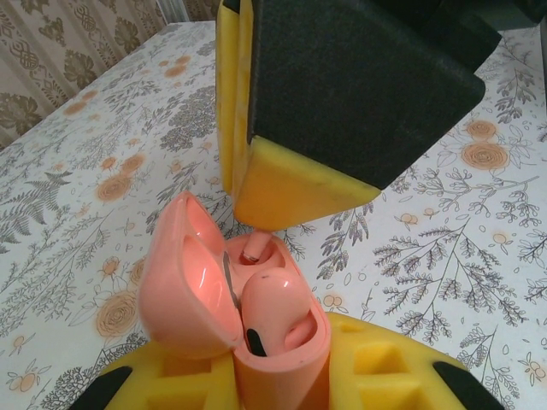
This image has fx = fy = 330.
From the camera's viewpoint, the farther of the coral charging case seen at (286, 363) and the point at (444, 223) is the point at (444, 223).
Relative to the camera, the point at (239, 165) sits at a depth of 0.09 m.
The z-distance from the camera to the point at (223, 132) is 0.12 m.
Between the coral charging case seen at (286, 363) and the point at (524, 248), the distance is 0.26 m.
